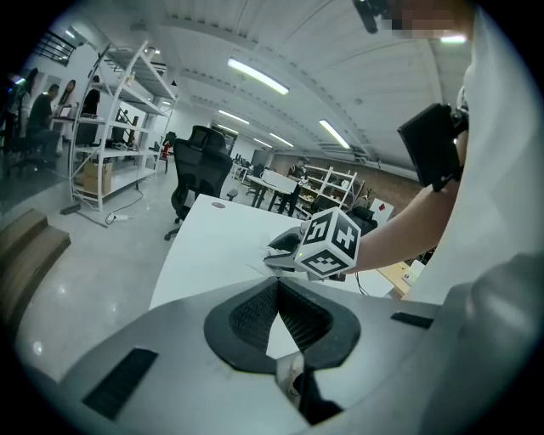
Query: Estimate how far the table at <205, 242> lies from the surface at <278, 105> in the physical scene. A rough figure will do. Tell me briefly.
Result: Straight line: 428 cm.
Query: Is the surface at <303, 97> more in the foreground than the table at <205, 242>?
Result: No.
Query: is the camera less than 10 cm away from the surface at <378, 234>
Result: No.
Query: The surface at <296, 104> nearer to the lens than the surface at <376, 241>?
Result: No.
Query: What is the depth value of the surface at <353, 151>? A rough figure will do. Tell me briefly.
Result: 348 cm, roughly.
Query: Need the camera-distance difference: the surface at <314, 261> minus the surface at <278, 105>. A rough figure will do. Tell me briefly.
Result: Close to -288 cm.
